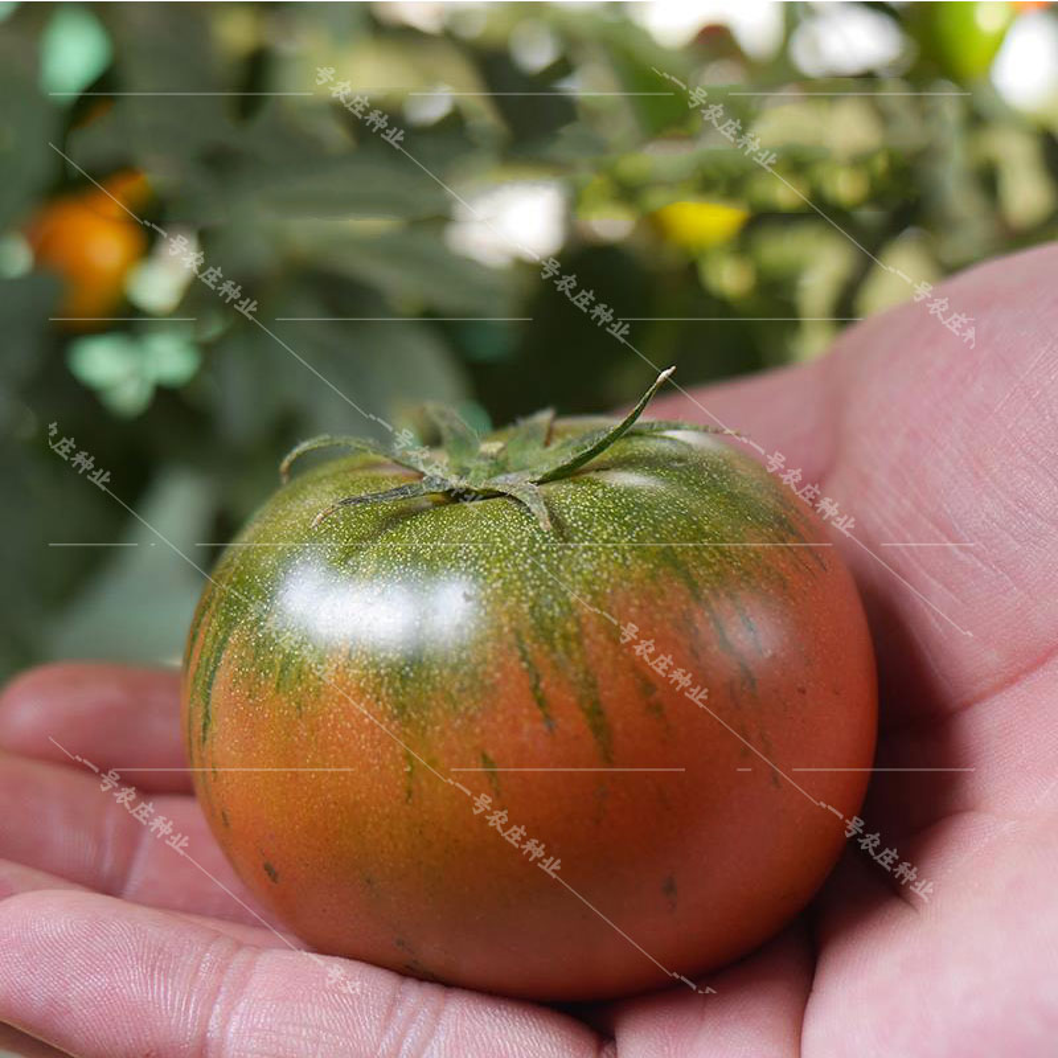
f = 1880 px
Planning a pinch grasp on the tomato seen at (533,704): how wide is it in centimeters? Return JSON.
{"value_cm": 6.8}
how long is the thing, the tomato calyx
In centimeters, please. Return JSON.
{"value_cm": 4.8}
